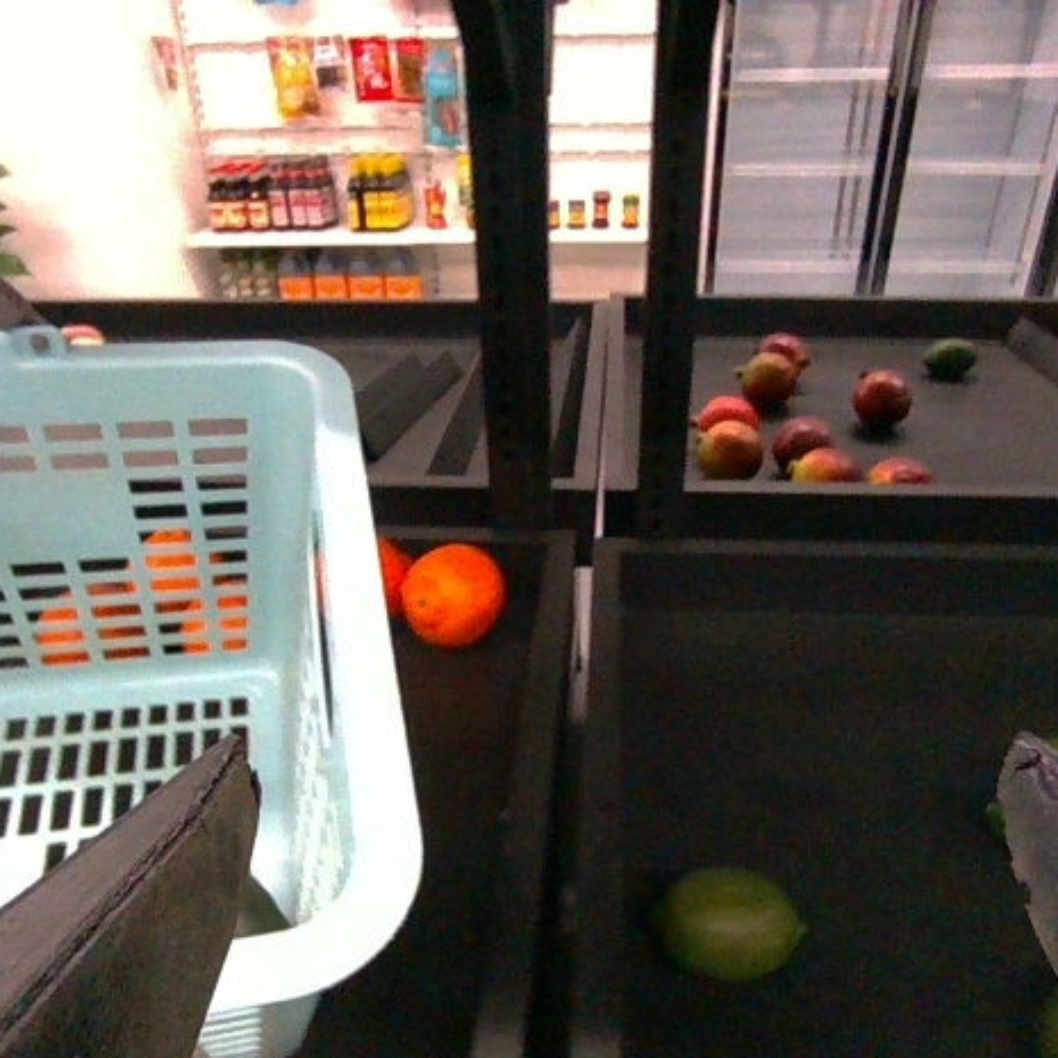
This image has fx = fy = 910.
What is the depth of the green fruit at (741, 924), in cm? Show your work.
Real size: about 8.6 cm
Endpoints: (658, 924), (804, 924)
Size in pixels = 804 - 658 = 146 px
Distance from the camera = focal length * real size / size in pixels = 910 * 8.6 / 146 = 53.6 cm
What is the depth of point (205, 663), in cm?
48.4
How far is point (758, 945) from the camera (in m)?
0.512
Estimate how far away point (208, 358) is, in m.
0.388
